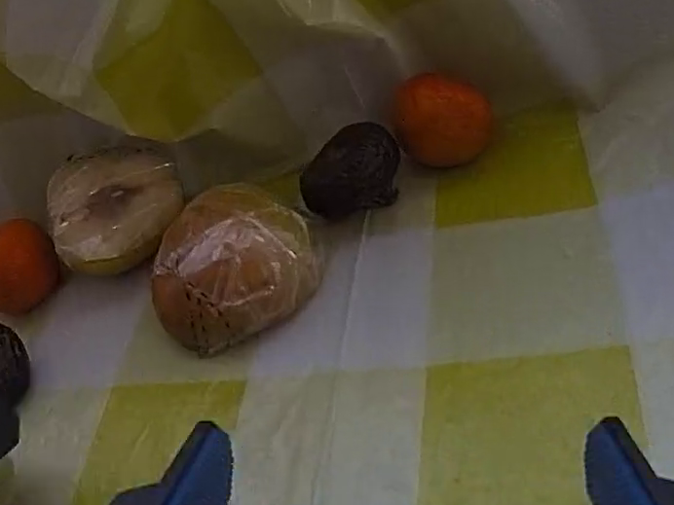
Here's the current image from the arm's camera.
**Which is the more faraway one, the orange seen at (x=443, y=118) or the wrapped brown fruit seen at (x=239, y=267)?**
The orange.

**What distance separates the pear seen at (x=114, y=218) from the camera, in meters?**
Approx. 0.226 meters.

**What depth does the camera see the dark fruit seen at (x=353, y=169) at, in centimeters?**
Approx. 21.1 centimeters.

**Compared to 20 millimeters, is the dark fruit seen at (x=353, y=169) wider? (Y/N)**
Y.

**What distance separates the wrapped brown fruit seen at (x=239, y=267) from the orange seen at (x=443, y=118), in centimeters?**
Approx. 8.9 centimeters.

